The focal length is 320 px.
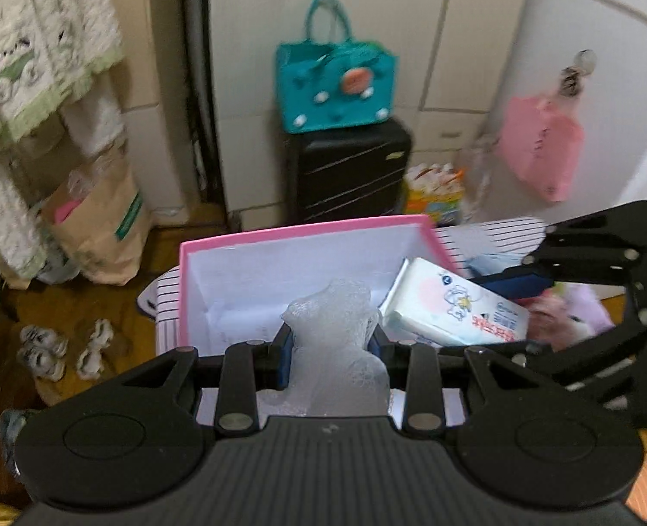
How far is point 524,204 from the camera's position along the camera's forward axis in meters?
1.01

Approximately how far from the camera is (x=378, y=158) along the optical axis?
85.0 cm

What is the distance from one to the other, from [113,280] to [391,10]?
45.57 inches

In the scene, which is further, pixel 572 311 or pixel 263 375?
pixel 572 311

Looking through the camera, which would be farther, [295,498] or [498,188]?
[498,188]

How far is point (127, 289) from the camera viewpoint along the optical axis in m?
1.03

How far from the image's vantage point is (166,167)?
102.4cm

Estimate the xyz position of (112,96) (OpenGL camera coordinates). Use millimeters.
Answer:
(-647, 498, -725)

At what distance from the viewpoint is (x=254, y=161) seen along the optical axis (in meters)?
1.00

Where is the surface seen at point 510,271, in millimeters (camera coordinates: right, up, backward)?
(105, -6, -160)

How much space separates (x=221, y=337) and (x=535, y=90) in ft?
3.95

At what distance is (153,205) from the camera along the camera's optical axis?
3.702ft

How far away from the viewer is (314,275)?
0.969 feet

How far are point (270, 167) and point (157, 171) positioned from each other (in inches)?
16.66

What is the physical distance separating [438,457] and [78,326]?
49.39 inches

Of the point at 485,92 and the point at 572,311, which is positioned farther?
the point at 485,92

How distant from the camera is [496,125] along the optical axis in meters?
1.07
